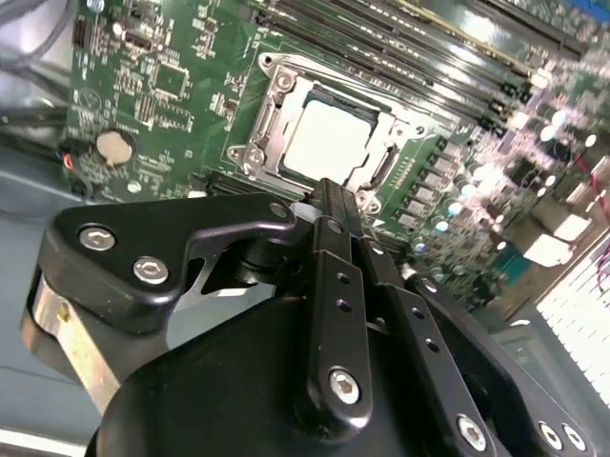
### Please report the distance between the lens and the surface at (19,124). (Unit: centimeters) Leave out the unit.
22.7

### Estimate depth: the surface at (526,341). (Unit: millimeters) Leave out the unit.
226

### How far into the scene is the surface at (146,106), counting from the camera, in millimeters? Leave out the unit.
212

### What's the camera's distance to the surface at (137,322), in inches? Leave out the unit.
2.7

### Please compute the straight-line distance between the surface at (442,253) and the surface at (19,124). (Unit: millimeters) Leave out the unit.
285

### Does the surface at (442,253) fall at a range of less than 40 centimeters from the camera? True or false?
true

